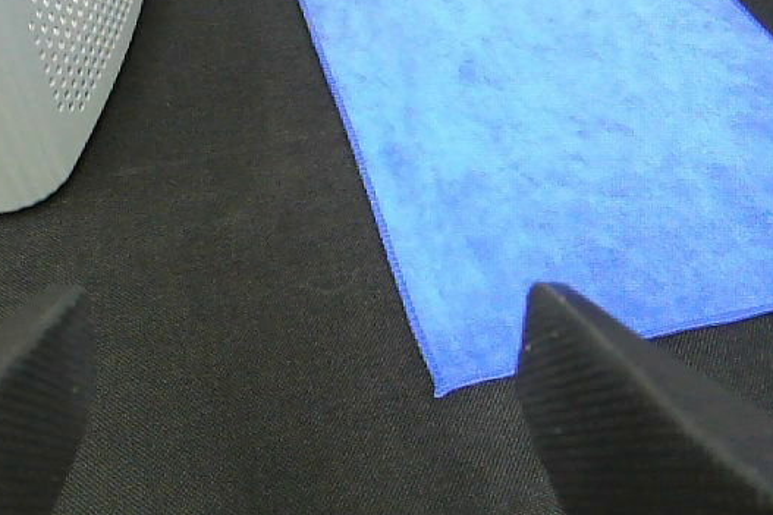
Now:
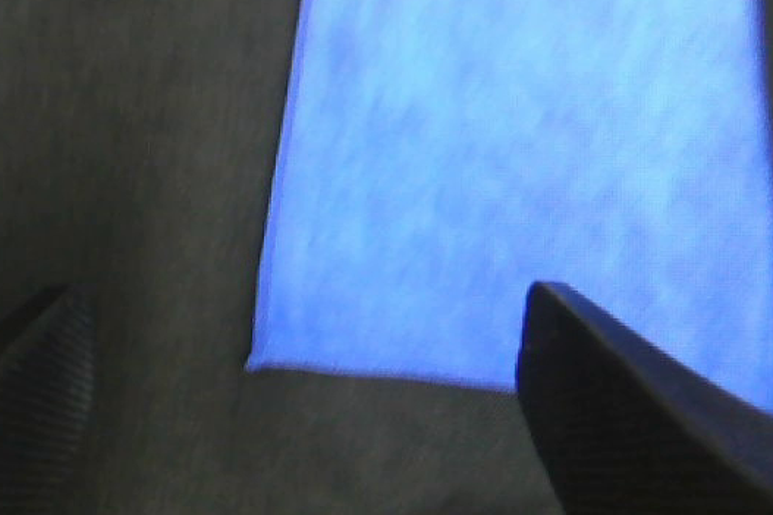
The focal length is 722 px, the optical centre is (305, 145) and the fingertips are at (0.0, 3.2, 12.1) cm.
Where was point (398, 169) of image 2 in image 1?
[481, 215]
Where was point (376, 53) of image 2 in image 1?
[420, 150]
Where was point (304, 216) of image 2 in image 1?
[425, 276]
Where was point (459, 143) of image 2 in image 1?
[519, 178]
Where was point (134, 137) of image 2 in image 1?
[279, 276]
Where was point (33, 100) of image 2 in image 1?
[207, 282]
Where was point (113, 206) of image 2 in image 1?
[287, 326]
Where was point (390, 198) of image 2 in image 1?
[486, 237]
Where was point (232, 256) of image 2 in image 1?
[386, 326]
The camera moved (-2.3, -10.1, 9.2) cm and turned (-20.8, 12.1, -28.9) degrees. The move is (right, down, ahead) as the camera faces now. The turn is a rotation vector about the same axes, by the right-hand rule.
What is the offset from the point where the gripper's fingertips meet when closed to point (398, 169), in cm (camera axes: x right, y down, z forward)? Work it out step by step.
Same point in image 1: (481, 215)
Lens distortion: small
Corrected for the turn = (481, 215) rotated by (20.8, -12.1, 28.9) degrees = (342, -1)
Disparity in y = -1 - 169 = -170 px
Pixels from centre = -1 - 145 = -146 px
Depth = (focal length × move down - pixels from centre × move ahead) / disparity = (722 × (-10.1) - (-146) × 9.2) / (-170) = (-7292.2 - (-1343.2)) / (-170) = -5949 / (-170) = 35.0 cm
Right of the camera = (x - centre x) × depth / focal length = (398 - 305) × 35.0 / 722 = 4.5 cm
Down from the camera = (y - centre y) × depth / focal length = (169 - 145) × 35.0 / 722 = 1.2 cm
From the fingertips = (right, down, depth) - fingertips = (4.5, 1.2, 35.0) - (0.0, 3.2, 12.1) = (4.5, -2.0, 22.9) cm
Between the fingers? no
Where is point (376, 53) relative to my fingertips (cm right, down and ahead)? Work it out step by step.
Same point in image 1: (420, 150)
Lens distortion: small
Corrected for the turn = (420, 150) rotated by (20.8, -12.1, 28.9) degrees = (324, -91)
Disparity in y = -91 - 53 = -144 px
Pixels from centre = -91 - 145 = -236 px
Depth = (focal length × move down - pixels from centre × move ahead) / disparity = (722 × (-10.1) - (-236) × 9.2) / (-144) = (-7292.2 - (-2171.2)) / (-144) = -5121 / (-144) = 35.6 cm
Right of the camera = (x - centre x) × depth / focal length = (376 - 305) × 35.6 / 722 = 3.5 cm
Down from the camera = (y - centre y) × depth / focal length = (53 - 145) × 35.6 / 722 = -4.5 cm
From the fingertips = (right, down, depth) - fingertips = (3.5, -4.5, 35.6) - (0.0, 3.2, 12.1) = (3.5, -7.7, 23.5) cm
Between the fingers? no
